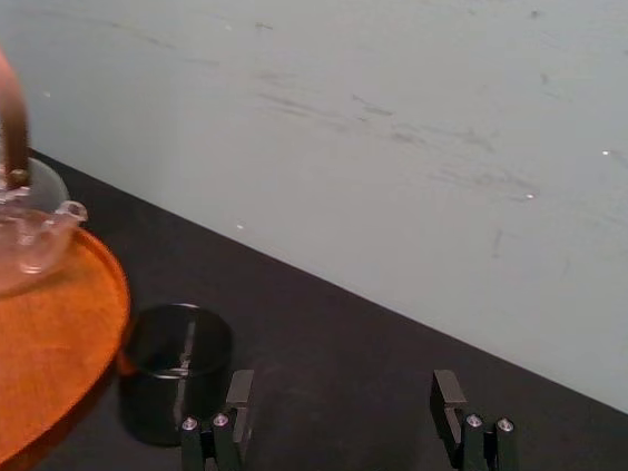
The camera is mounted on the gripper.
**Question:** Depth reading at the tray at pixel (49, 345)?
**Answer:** Close to 30.1 cm.

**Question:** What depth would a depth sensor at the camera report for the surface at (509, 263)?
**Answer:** 39.8 cm from the camera.

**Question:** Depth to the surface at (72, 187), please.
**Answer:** It's roughly 52.1 cm from the lens.

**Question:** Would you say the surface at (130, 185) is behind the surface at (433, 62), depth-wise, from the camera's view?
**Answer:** Yep.

